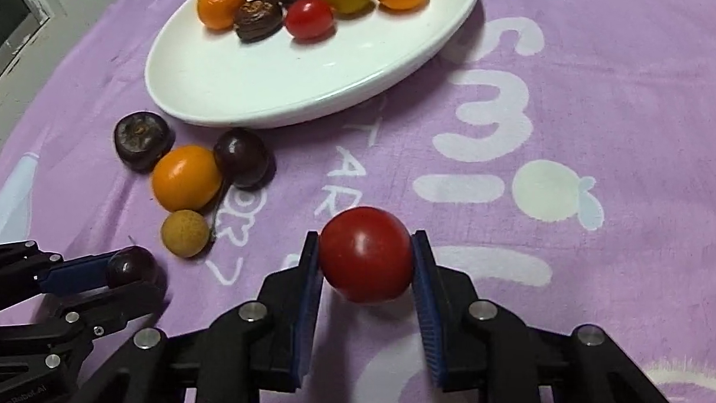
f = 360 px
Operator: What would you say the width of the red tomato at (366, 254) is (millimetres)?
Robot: ~28 millimetres
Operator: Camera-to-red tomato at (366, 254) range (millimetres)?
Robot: ~102 millimetres
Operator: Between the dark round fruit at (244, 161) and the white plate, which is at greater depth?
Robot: the white plate
